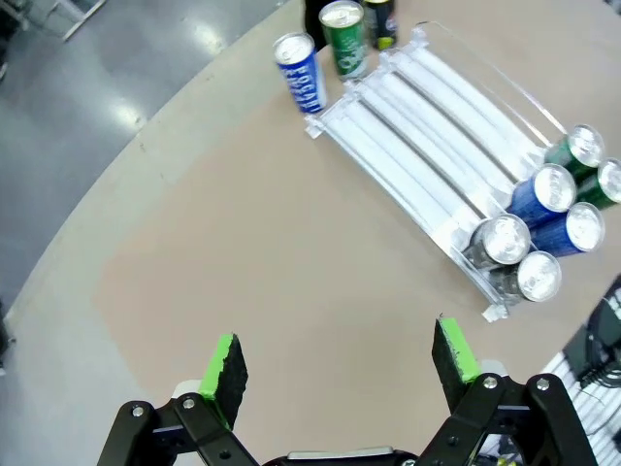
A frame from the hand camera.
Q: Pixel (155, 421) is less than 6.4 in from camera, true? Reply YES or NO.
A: YES
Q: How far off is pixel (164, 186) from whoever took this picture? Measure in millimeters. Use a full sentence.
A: Pixel (164, 186) appears at a camera distance of 1566 mm.
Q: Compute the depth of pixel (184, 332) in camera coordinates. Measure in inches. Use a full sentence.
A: The estimated depth of pixel (184, 332) from the camera is 20 in.
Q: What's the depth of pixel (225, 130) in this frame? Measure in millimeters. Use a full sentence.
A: The estimated depth of pixel (225, 130) from the camera is 1542 mm.
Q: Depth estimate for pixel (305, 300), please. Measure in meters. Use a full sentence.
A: From the lens, pixel (305, 300) is about 0.48 m away.
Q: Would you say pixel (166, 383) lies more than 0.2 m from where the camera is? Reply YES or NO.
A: YES
